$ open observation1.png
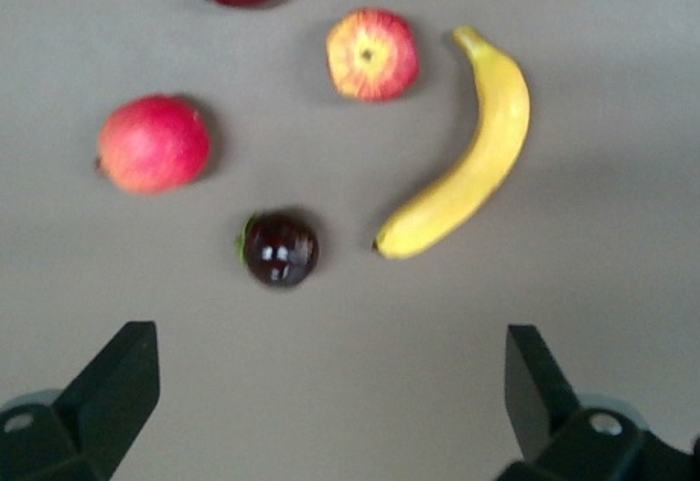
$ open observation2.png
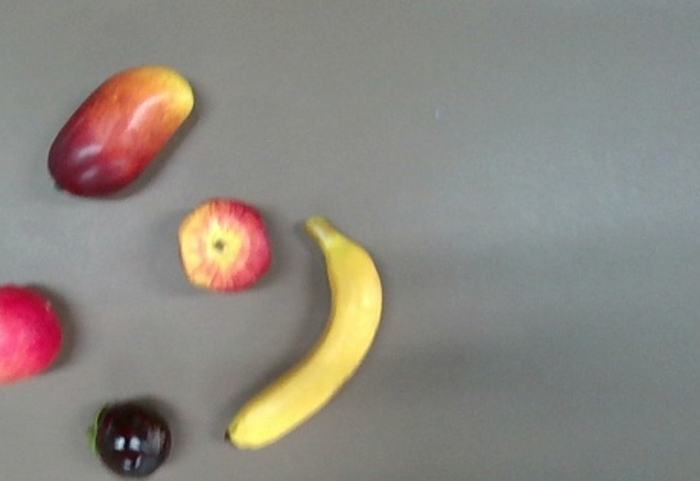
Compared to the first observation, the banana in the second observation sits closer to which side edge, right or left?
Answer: left
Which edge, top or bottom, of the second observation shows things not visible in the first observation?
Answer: top
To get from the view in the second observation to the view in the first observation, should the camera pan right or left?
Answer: left
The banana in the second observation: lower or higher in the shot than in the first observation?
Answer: lower
